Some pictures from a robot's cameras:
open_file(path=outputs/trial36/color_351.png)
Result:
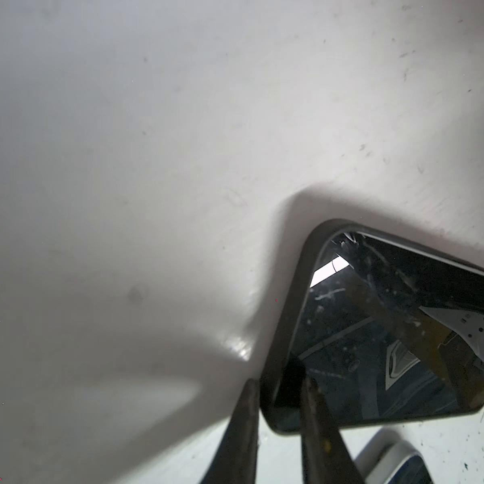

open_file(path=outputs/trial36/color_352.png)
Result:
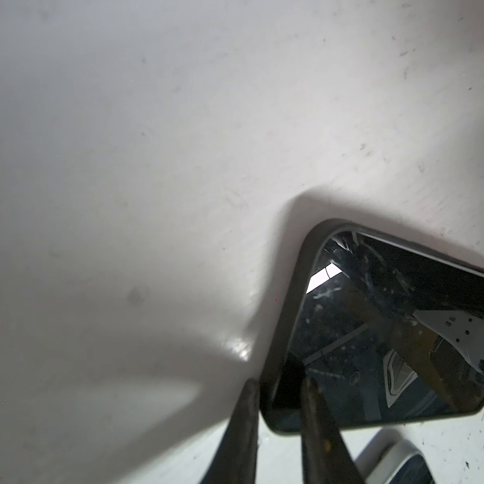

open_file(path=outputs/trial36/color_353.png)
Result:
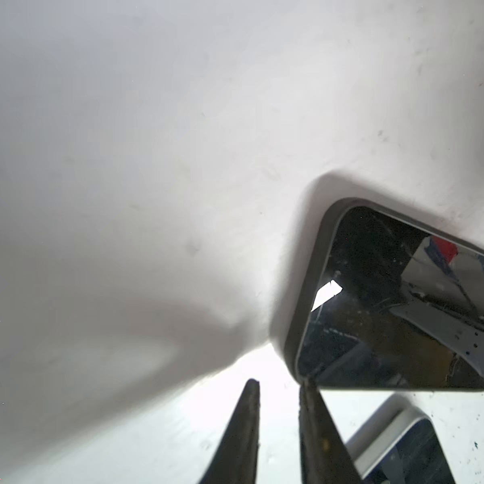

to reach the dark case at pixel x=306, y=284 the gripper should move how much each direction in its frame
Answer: Right by 1.2 centimeters, then up by 2.2 centimeters, then forward by 2.8 centimeters
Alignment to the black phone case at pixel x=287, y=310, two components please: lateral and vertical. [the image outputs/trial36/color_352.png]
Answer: Right by 0.4 centimeters, then up by 2.5 centimeters
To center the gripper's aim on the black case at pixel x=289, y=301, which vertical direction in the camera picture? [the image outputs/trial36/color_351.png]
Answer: Up
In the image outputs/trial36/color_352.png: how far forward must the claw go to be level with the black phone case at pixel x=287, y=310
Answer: About 1.0 centimeters
